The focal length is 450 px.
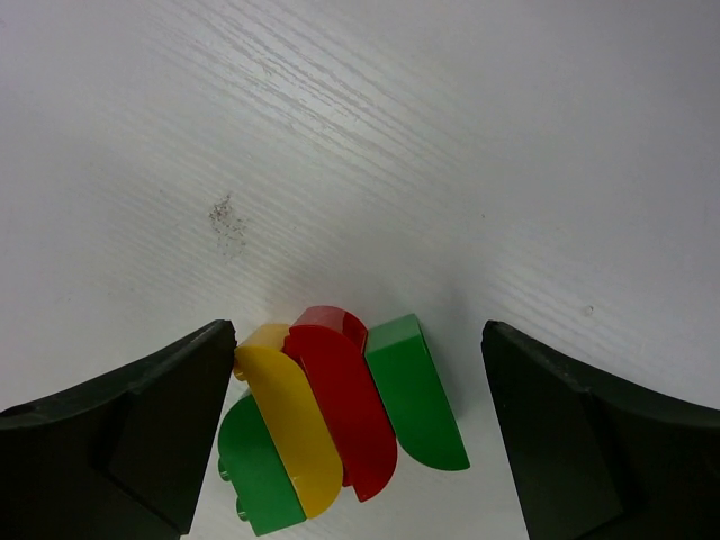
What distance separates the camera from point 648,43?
15.3cm

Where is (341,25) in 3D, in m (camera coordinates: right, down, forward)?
(-0.005, -0.087, 0.158)

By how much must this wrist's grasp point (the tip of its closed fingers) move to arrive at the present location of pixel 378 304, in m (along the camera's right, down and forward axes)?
(0.008, -0.007, 0.020)

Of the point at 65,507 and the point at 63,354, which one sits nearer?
the point at 65,507

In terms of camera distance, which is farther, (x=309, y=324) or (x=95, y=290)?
(x=95, y=290)

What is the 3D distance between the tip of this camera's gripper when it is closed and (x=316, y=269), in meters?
0.03

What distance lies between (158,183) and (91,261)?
0.04m

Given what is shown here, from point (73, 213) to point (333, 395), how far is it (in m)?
0.12

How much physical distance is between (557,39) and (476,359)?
0.12m

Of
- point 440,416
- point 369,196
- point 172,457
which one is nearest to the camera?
point 172,457

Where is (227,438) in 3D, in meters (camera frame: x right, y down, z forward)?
(-0.042, 0.056, 0.146)

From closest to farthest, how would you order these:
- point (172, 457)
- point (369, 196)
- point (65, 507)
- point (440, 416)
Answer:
point (65, 507), point (172, 457), point (440, 416), point (369, 196)

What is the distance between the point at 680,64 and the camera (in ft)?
0.50

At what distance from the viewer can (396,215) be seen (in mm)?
165

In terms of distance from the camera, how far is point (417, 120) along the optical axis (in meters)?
0.16

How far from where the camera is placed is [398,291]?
0.17m

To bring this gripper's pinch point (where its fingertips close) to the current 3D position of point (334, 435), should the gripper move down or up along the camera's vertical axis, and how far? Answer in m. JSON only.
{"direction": "down", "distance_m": 0.033}

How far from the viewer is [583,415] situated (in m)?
0.08

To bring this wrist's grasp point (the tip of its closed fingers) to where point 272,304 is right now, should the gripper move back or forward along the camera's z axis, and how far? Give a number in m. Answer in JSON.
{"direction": "forward", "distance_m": 0.023}

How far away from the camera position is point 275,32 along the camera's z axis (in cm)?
15.9

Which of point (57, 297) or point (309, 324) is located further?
point (57, 297)

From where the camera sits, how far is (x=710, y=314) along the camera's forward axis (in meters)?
0.16

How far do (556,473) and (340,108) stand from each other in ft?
0.43

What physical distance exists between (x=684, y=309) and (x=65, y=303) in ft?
0.79

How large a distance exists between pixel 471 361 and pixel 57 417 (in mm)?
137

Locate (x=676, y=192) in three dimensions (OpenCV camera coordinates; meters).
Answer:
(0.116, -0.027, 0.158)

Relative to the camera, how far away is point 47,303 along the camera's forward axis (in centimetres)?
17.6
